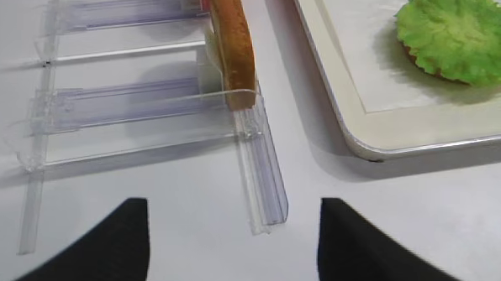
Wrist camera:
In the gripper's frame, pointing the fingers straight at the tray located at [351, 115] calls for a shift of 94 mm to the right and 35 mm down.
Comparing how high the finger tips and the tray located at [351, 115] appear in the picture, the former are lower.
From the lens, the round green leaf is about 352 mm away.
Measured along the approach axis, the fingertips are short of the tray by 201 mm.
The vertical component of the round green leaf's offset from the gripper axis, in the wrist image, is 19 mm up.
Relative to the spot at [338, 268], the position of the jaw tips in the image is higher.
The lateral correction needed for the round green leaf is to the right.
